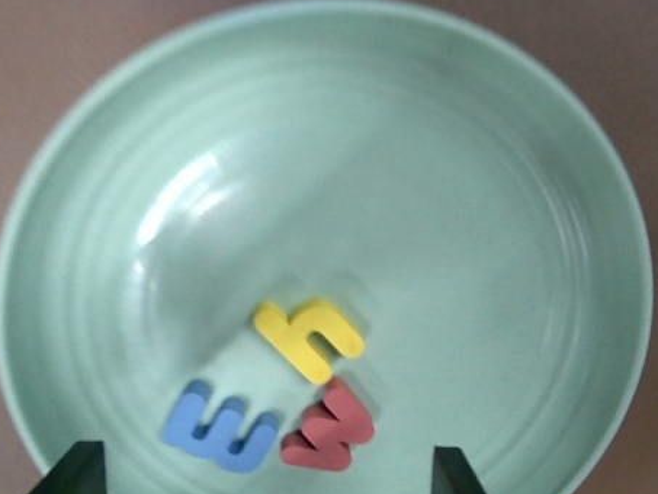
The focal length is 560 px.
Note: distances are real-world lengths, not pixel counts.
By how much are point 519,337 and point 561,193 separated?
0.172 feet

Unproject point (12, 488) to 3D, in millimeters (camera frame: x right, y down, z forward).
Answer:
(-119, 91, 203)

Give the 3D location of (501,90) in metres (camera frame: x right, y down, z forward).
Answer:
(0.049, -0.044, 0.162)

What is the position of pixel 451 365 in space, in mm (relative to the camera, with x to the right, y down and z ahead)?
(43, 42, 199)

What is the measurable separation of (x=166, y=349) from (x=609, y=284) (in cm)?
14.6

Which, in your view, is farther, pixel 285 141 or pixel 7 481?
pixel 7 481

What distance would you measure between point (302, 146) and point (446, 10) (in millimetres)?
60

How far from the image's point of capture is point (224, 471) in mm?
203

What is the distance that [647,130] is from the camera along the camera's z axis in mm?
190

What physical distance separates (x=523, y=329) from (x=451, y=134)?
7.3 centimetres

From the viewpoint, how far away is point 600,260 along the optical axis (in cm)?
17.9

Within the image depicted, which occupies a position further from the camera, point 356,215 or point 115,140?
point 356,215

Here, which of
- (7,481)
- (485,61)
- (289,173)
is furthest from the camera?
(7,481)

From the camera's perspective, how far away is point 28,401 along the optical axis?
6.66 inches

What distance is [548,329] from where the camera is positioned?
19.5 cm

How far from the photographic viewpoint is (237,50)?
154 millimetres

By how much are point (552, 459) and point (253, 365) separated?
4.31 inches

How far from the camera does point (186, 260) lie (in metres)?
0.18

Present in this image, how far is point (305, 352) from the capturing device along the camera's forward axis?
18.4 centimetres

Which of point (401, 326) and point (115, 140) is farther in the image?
point (401, 326)

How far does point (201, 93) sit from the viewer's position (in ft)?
0.53

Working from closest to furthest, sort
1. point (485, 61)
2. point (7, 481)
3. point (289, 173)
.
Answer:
point (485, 61) → point (289, 173) → point (7, 481)

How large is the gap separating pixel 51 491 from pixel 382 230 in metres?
0.12
